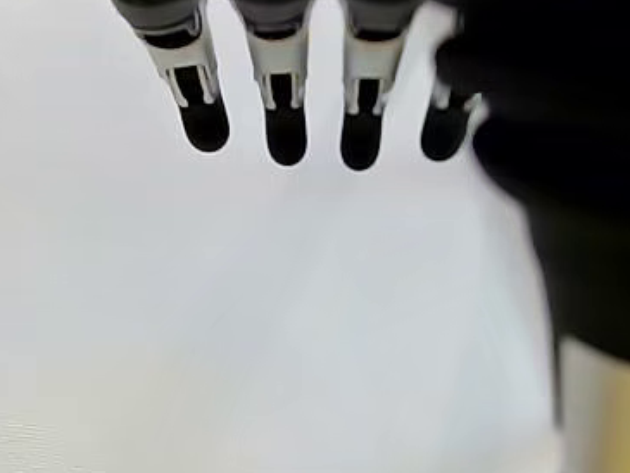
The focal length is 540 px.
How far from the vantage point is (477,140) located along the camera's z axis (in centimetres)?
7.0

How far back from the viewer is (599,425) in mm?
71

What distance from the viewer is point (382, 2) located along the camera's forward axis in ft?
0.267

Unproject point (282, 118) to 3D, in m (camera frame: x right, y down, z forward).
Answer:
(-0.011, -0.041, 0.189)

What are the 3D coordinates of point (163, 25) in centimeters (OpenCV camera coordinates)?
(-3.0, -4.2, 11.2)

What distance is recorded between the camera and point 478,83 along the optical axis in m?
0.061

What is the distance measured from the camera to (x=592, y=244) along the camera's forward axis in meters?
0.059

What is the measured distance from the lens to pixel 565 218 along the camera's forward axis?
60mm

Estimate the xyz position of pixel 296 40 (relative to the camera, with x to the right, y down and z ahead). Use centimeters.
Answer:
(-0.5, -5.7, 15.9)

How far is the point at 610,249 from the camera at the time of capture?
58 millimetres

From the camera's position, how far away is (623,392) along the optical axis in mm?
66

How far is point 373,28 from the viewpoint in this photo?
104mm
